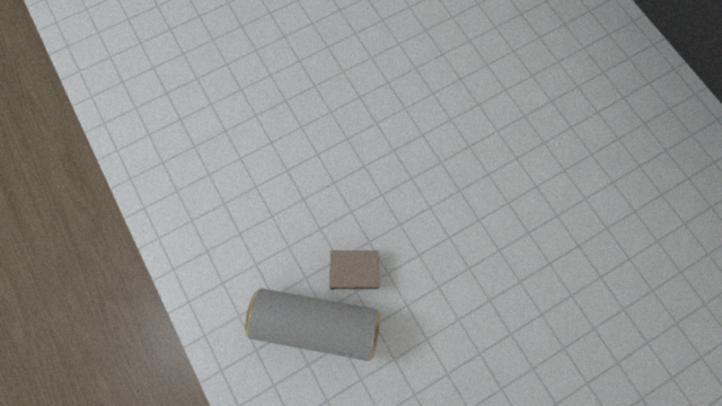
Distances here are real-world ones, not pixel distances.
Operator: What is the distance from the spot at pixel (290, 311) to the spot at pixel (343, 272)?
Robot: approximately 7.5 centimeters
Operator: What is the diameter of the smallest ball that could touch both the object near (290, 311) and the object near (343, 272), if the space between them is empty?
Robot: approximately 1.4 centimeters
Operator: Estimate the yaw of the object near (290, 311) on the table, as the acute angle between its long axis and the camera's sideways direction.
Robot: approximately 10 deg
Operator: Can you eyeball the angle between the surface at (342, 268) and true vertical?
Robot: approximately 90 deg
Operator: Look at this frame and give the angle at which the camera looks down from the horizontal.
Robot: approximately 74 deg
